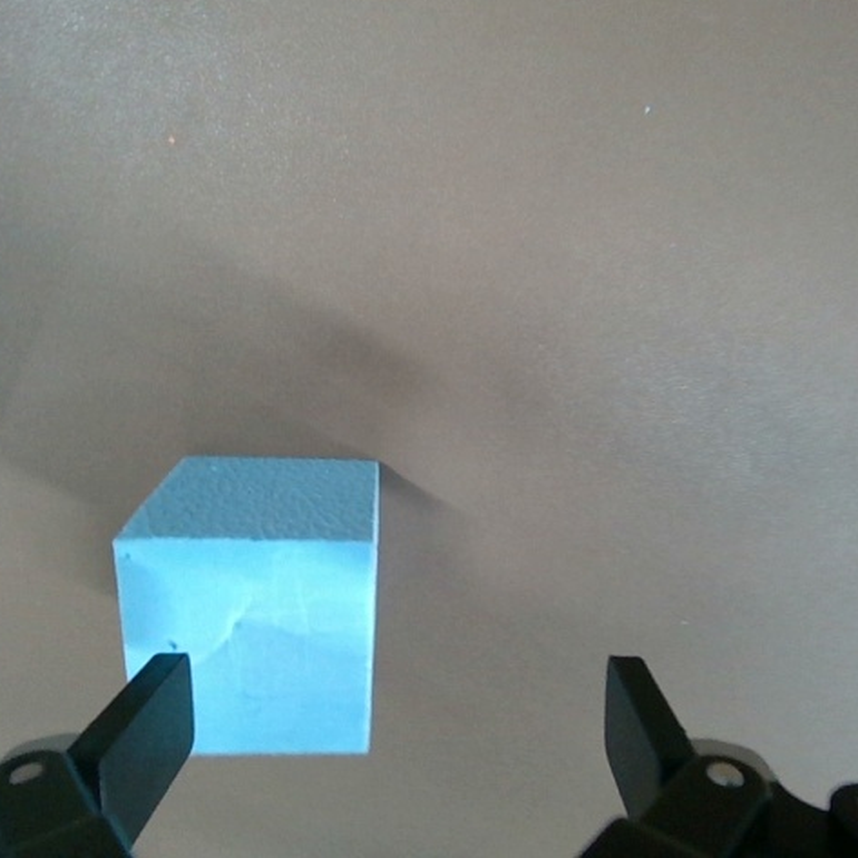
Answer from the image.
(1) The light blue block: how do the jaws need to move on all three axes to get there (centimetres)? Return JSON. Count right and down and forward as positive.
Solution: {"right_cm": -3.6, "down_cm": -3.1, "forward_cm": 0.2}
